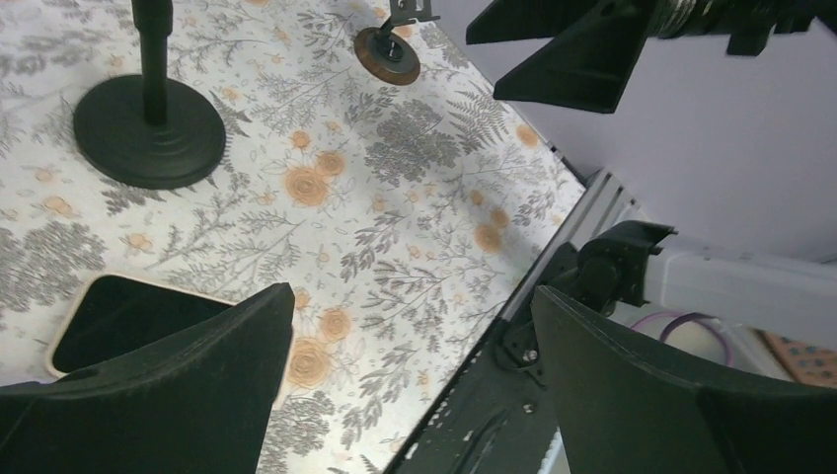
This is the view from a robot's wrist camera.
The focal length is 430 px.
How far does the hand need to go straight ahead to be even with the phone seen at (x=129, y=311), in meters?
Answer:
0.071 meters along the approach axis.
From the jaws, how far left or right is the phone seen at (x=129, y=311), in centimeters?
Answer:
About 20.4 centimeters left.
